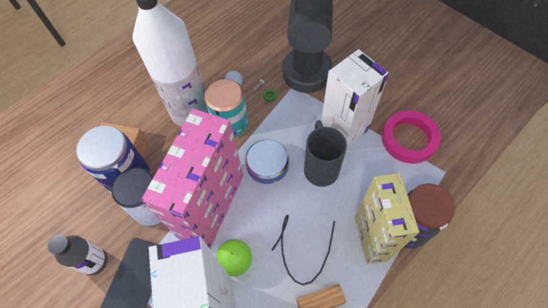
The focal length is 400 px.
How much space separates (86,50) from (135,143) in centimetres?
132.5

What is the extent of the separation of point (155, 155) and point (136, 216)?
0.161 m

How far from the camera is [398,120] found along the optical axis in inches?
31.73

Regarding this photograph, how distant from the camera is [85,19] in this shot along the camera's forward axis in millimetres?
1944

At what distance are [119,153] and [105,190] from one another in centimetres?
15.8

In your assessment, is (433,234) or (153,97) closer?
(433,234)

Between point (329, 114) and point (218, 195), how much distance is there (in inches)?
10.31

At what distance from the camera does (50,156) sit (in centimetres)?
81.8

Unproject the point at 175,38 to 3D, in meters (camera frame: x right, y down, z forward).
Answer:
(-0.157, -0.185, 0.634)

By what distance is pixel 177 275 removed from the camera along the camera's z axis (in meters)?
0.422

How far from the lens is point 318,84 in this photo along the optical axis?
846 mm

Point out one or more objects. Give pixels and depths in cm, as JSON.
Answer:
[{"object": "bottle", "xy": [169, 60], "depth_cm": 65.2}, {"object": "box", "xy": [353, 95], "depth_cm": 64.6}, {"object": "jar", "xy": [107, 154], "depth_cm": 66.2}]

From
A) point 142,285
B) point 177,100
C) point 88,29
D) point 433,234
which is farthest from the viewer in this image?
point 88,29

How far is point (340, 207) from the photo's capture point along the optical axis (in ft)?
2.463

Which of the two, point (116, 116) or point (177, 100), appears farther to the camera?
point (116, 116)

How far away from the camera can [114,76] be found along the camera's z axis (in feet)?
2.978

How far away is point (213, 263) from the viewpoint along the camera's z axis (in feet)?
1.660

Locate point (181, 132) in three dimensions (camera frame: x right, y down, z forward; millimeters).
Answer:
(-138, -32, 589)
